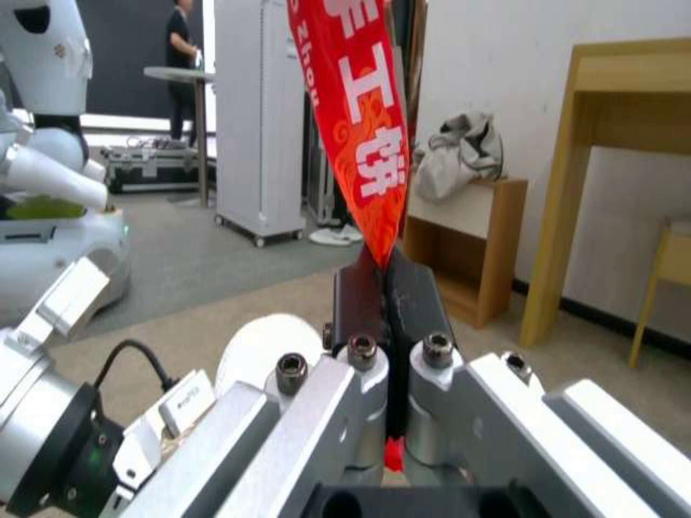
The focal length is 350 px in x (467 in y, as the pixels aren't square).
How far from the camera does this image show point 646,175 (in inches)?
54.60

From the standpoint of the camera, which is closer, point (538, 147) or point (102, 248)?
point (102, 248)

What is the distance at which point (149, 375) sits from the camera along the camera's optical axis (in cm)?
97.4

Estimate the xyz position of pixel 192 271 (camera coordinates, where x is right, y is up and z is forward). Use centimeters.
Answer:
(-71.8, -3.3, 162.6)

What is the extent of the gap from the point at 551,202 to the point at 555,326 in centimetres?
48.6

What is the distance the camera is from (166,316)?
4.114 feet

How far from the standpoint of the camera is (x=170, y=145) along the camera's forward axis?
3.111 metres

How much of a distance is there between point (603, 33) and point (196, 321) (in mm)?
1810

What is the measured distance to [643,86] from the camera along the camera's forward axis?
1.049 meters

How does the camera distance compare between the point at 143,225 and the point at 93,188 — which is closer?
the point at 93,188

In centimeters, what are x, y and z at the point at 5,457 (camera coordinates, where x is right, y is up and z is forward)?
(-21.2, -9.1, 21.8)

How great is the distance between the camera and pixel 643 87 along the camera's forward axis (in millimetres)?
1050

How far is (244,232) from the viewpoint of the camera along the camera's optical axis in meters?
2.239

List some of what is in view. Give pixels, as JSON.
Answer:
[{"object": "wrapper", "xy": [358, 126]}]

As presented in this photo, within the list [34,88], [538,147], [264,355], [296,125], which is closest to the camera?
[264,355]

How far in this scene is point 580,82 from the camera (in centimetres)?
114.4

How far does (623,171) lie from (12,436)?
185.2 cm

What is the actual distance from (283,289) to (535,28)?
4.776ft
